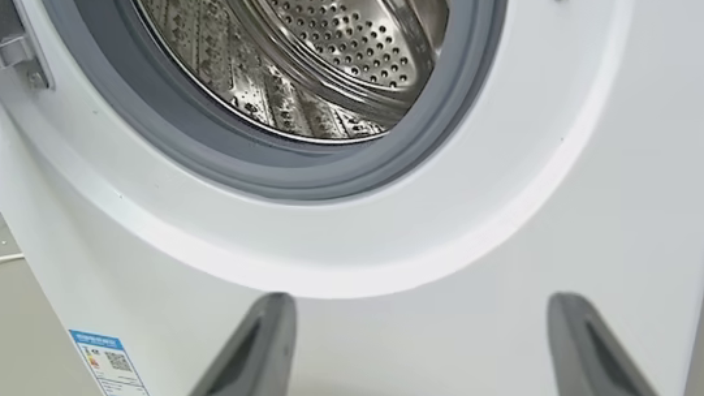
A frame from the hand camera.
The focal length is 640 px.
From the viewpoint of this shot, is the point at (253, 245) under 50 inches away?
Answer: Yes.
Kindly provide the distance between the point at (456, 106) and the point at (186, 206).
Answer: About 10.1 inches.
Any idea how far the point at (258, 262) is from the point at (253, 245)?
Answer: About 0.6 inches.
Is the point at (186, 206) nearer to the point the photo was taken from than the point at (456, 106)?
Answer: No.
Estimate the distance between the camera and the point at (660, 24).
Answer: About 13.1 inches.
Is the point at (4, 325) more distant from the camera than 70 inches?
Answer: No.
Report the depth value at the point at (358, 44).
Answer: About 32.8 inches.
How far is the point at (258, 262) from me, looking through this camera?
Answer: About 21.8 inches.
